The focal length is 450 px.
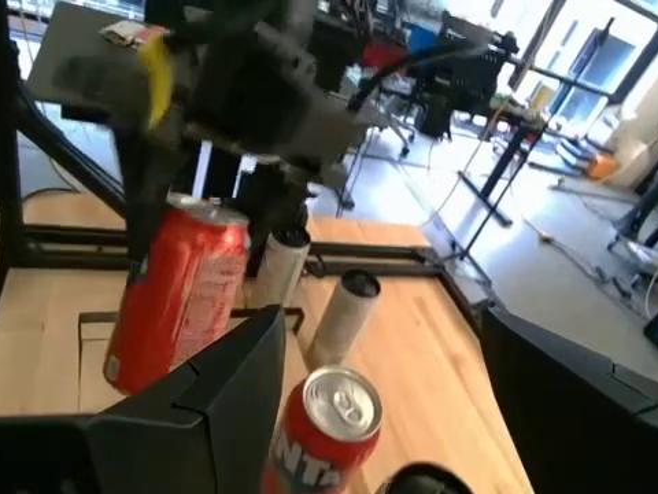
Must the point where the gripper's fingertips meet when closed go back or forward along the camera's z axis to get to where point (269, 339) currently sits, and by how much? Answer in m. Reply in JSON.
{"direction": "back", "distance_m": 0.022}

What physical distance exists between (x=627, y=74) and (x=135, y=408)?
637.2 cm

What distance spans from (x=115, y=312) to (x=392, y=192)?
2736mm

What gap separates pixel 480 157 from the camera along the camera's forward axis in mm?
4288

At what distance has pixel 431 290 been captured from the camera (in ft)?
2.90

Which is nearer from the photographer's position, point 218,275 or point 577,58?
point 218,275

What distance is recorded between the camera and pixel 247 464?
77 millimetres

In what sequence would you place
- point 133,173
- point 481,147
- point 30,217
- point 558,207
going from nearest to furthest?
point 133,173, point 30,217, point 558,207, point 481,147

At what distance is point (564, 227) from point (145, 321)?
414.0 cm

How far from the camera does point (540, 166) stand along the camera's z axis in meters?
4.92

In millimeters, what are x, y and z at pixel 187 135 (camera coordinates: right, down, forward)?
(-77, -61, 248)

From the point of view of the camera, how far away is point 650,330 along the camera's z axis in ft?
9.19

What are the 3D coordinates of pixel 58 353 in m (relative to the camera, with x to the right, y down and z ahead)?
(-0.319, 0.125, 0.539)

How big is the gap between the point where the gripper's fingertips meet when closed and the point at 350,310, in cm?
46.2

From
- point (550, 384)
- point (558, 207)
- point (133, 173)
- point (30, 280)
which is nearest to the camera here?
point (550, 384)

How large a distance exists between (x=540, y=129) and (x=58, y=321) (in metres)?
3.05

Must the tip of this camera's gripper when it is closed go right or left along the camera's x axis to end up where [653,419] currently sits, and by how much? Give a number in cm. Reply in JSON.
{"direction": "right", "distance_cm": 2.6}

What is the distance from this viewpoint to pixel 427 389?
2.220ft

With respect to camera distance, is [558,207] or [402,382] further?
[558,207]

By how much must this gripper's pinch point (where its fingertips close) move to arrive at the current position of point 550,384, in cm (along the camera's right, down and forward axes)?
(2.2, 0.5, -3.3)

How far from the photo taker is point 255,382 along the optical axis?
7.9 cm

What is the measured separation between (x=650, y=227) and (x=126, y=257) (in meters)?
4.74

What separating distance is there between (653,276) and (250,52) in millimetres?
4027

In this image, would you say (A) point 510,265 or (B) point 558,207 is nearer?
(A) point 510,265

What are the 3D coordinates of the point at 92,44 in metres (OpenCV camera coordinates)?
(-0.588, -0.504, 1.131)

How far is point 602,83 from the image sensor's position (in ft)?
16.40

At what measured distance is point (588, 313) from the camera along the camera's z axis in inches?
109.26
